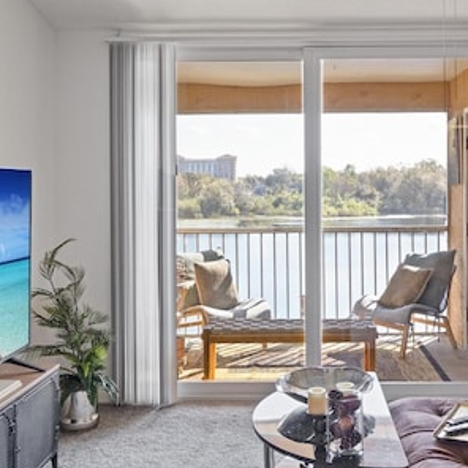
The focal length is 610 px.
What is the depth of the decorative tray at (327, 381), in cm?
256.6
